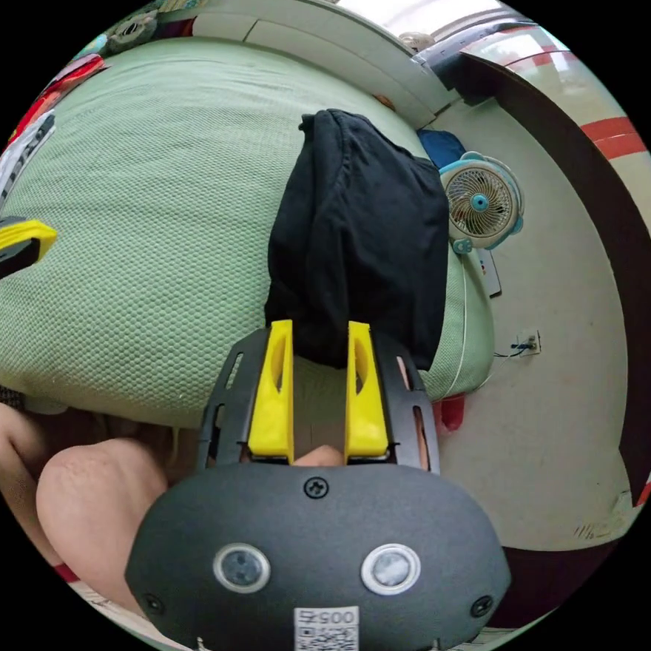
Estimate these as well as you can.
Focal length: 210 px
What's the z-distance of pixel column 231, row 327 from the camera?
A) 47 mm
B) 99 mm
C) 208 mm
C

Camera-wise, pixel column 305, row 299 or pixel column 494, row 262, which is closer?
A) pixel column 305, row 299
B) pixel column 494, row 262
A

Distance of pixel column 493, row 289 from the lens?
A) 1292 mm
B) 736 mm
B

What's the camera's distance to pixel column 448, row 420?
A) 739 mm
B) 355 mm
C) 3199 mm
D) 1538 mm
A

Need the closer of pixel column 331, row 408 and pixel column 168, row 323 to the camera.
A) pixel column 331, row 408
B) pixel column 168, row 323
B

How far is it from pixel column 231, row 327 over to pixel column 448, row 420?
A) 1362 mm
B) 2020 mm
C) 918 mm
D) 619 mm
C

